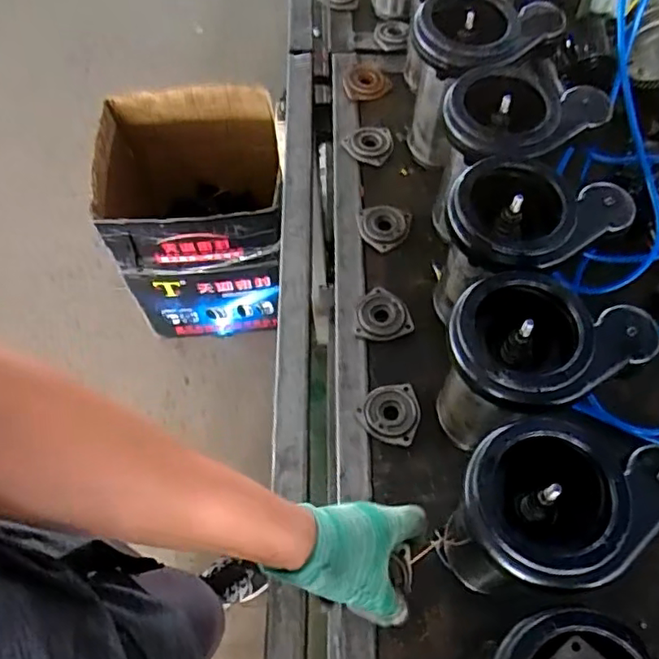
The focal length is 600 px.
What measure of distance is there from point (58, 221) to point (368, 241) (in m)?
1.373

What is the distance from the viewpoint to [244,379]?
1.577m

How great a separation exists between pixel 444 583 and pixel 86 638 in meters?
0.328

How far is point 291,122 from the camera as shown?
34.35 inches

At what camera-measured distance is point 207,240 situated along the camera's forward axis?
1.248 metres

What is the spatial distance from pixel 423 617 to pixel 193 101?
1.236m

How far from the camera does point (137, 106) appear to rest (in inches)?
54.72

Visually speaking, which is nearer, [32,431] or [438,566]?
[32,431]

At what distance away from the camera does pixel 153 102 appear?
1383 millimetres

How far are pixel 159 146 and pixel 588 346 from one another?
1.305 metres

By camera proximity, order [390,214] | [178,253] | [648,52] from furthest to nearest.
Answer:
[178,253]
[648,52]
[390,214]

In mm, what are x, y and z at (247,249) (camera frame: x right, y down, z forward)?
(-170, -166, 1282)

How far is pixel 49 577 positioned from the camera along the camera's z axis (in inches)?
14.60

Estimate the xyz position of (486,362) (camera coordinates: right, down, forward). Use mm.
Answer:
(126, 26, 472)

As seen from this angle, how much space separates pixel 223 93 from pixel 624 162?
952 millimetres

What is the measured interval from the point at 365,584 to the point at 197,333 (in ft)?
3.928

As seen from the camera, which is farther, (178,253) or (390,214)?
(178,253)

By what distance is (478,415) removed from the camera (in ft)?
1.795

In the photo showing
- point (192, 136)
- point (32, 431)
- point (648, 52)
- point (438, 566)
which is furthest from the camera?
point (192, 136)

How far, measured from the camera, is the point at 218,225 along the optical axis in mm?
1214

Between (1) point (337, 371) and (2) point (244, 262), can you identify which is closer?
(1) point (337, 371)

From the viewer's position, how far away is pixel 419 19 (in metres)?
0.699

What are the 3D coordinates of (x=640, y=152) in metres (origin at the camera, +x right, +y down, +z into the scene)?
(0.365, -0.207, 0.697)
